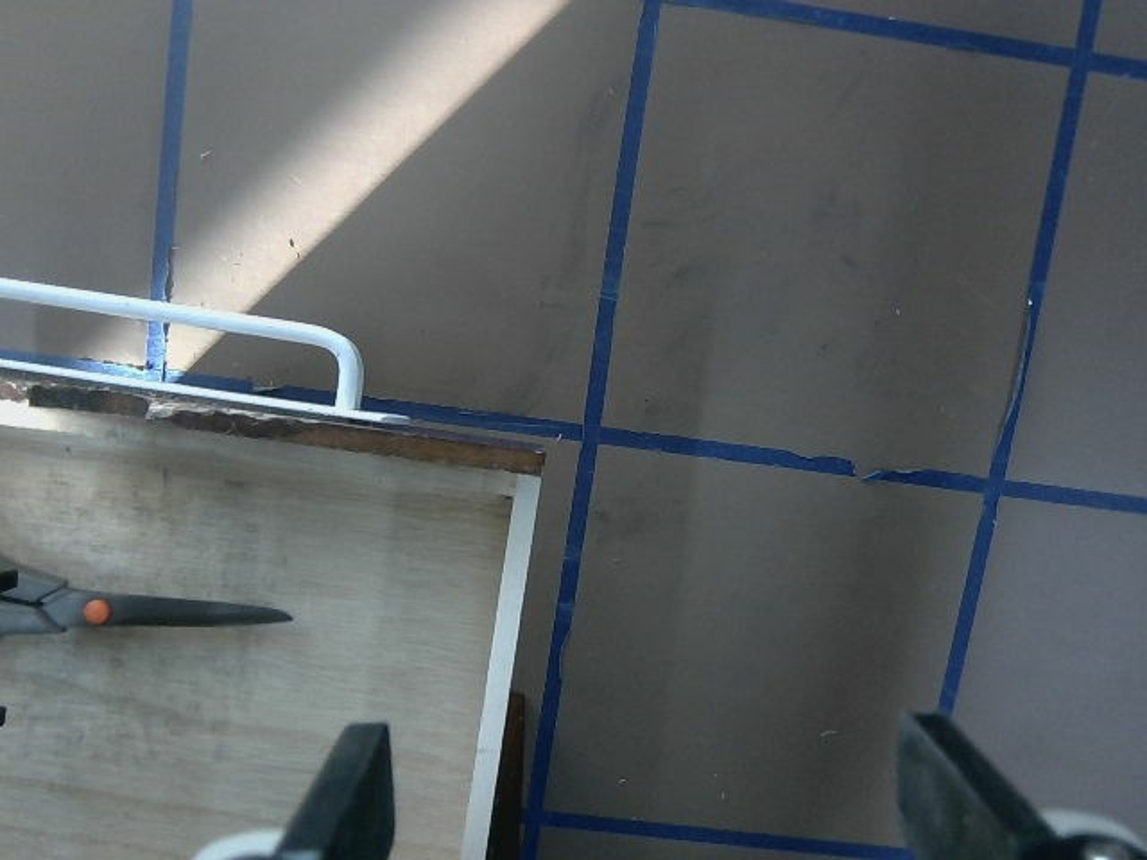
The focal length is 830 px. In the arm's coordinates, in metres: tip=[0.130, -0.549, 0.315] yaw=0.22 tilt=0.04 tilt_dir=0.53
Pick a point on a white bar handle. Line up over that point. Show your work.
White bar handle: at (22, 291)
Spot straight below the gripper: (581, 486)
Gap right in the image ≈ -0.212 m
Gap up in the image ≈ 0.103 m
Image right, in the arm's axes = (cos(yaw), sin(yaw)) = (cos(0.22), sin(0.22)) = (0.976, 0.218)
Image up, in the arm's axes = (-sin(yaw), cos(yaw)) = (-0.218, 0.976)
Move = gap right × image right + gap up × image up = -0.212 × (0.976, 0.218) + 0.103 × (-0.218, 0.976) = (-0.229, 0.054) m
New position = tip + move = (0.130, -0.549) + (-0.229, 0.054) = (-0.099, -0.495) m
Distance to move = √((-0.229)² + 0.054²) = 0.235 m
Already lined up (within 0.02 m)? 0.235 ≥ 0.02, so no
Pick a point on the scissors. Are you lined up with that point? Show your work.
Scissors: at (38, 601)
Spot straight below the gripper: (581, 486)
Gap right in the image ≈ -0.228 m
Gap up in the image ≈ -0.021 m
Image right, in the arm's axes = (cos(yaw), sin(yaw)) = (cos(0.22), sin(0.22)) = (0.976, 0.218)
Image up, in the arm's axes = (-sin(yaw), cos(yaw)) = (-0.218, 0.976)
Move = gap right × image right + gap up × image up = -0.228 × (0.976, 0.218) + (-0.021) × (-0.218, 0.976) = (-0.218, -0.070) m
New position = tip + move = (0.130, -0.549) + (-0.218, -0.070) = (-0.088, -0.619) m
Distance to move = √((-0.218)² + (-0.070)²) = 0.229 m
Lined up (within 0.02 m)? 0.229 ≥ 0.02, so no
